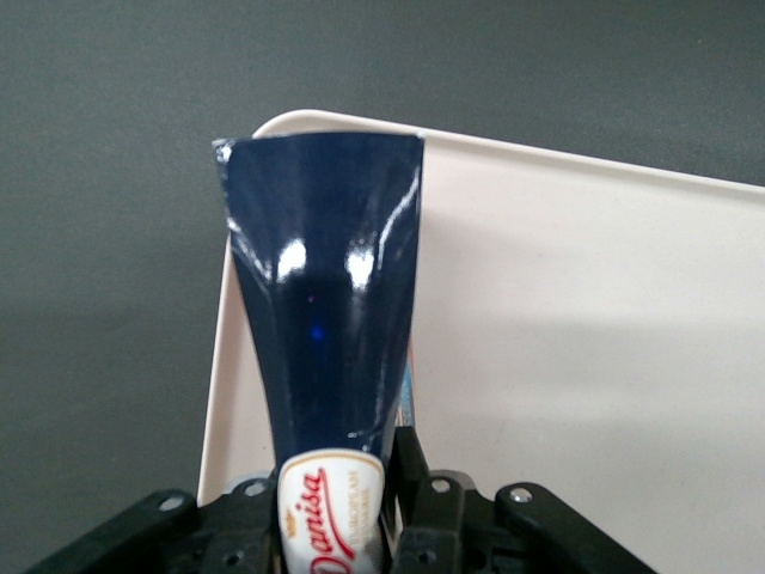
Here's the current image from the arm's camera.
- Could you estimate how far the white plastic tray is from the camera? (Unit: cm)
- The camera is 23.6 cm from the white plastic tray.
